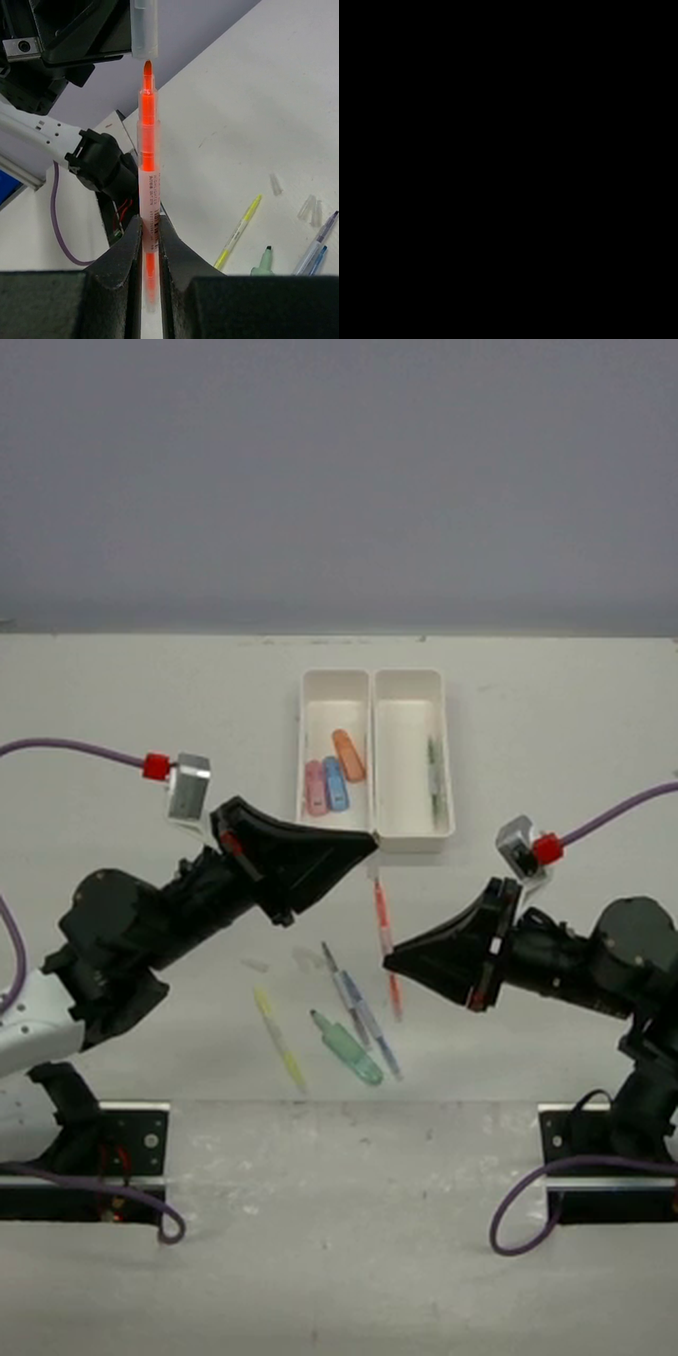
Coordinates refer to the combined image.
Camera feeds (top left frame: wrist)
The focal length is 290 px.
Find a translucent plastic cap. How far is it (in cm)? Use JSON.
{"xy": [143, 26], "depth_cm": 10.7}
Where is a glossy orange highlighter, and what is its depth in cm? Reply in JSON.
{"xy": [148, 165], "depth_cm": 12.7}
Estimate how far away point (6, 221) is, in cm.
80.9
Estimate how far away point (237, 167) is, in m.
0.457
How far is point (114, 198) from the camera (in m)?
0.545
